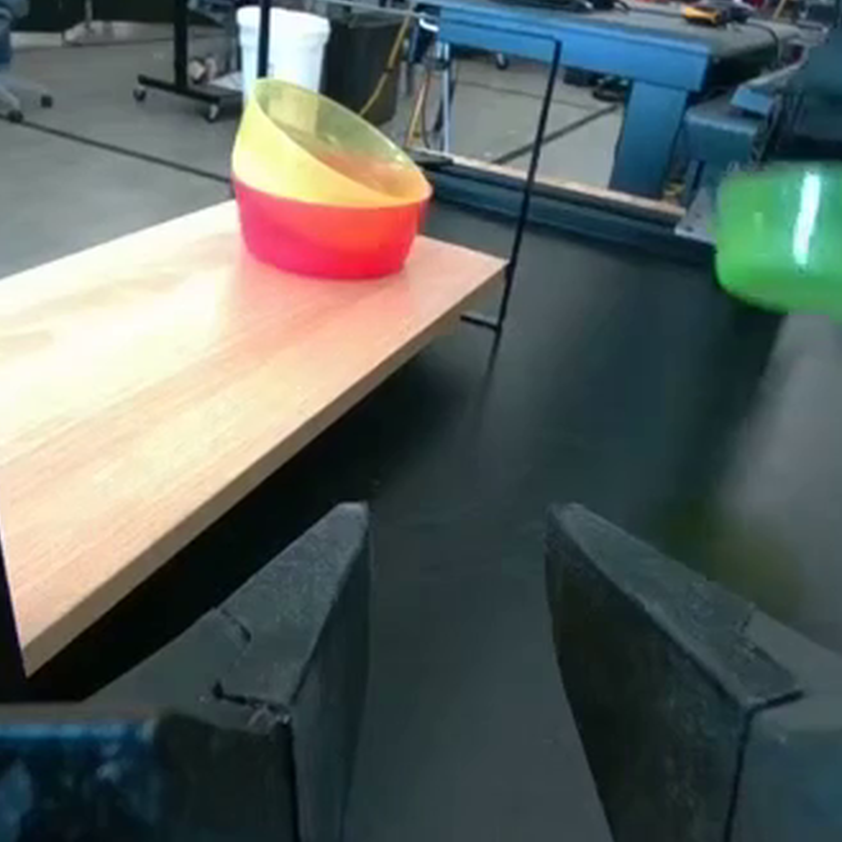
In the hand cam, gripper up or down to aim squarely at the yellow bowl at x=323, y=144? Use a full sentence.
Answer: From the wrist cam's viewpoint, getting the tool on the yellow bowl means going up.
What forward advance puts the fingertips level with the yellow bowl? Roughly is fine. Use a full sentence.
Answer: Along where the gripper points, the separation between its tips and the yellow bowl is 398 millimetres.
The yellow bowl - right of the hand or not?
Answer: Nope.
